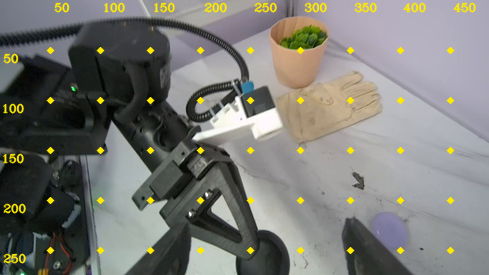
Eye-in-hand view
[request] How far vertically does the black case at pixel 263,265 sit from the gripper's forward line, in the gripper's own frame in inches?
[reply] down: 4.0
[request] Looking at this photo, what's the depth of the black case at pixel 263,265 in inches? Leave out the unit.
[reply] 6.9
